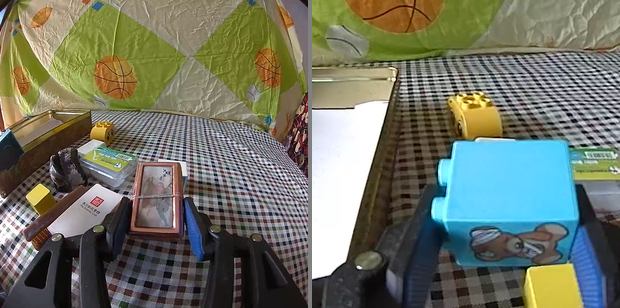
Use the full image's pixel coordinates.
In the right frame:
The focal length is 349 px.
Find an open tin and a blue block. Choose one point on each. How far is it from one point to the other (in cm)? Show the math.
Open tin: at (377, 173), depth ≈ 18.7 cm
Blue block: at (511, 201), depth ≈ 9.5 cm
Difference across the image ≈ 7.5 cm
Depth difference = 18.7 - 9.5 = 9.2 cm
Distance = √(difference across the image² + depth difference²) = √(7.5² + 9.2²) = 11.9 cm
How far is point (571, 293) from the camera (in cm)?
14.4
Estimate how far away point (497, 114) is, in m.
0.293
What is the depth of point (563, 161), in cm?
10.6
